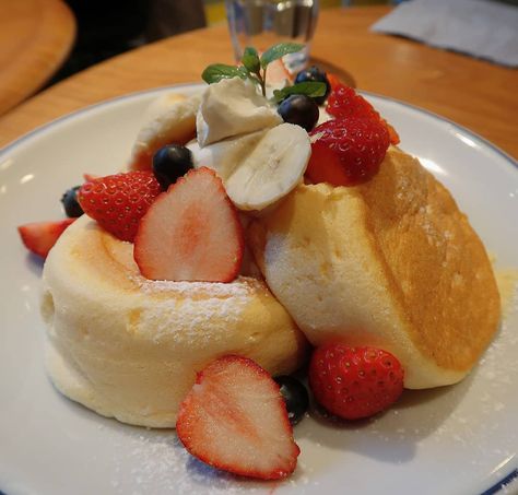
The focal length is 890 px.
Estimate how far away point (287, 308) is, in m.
0.294
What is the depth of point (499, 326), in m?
0.315
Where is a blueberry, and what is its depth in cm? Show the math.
Pixel: (293, 397)
Endpoints: (286, 375), (299, 420)
Apparent span = √((299 - 286)² + (420 - 375)²) = 47 px
True span ≈ 1.5 cm
Distance = focal length · true span / apparent span = 890 · 1.5 / 47 = 28.4 cm
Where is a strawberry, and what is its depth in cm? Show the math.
Pixel: (238, 421)
Endpoints: (199, 373), (284, 476)
Apparent span = √((284 - 199)² + (476 - 373)²) = 134 px
True span ≈ 4.2 cm
Distance = focal length · true span / apparent span = 890 · 4.2 / 134 = 27.9 cm
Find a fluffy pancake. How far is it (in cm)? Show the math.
Pixel: (149, 328)
Endpoints: (42, 310), (304, 352)
Apparent span = √((304 - 42)² + (352 - 310)²) = 265 px
True span ≈ 8.7 cm
Distance = focal length · true span / apparent span = 890 · 8.7 / 265 = 29.2 cm
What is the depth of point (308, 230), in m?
0.285
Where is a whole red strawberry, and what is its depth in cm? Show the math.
Pixel: (354, 379)
Endpoints: (309, 374), (402, 386)
Apparent span = √((402 - 309)² + (386 - 374)²) = 94 px
True span ≈ 3.0 cm
Distance = focal length · true span / apparent span = 890 · 3.0 / 94 = 28.4 cm
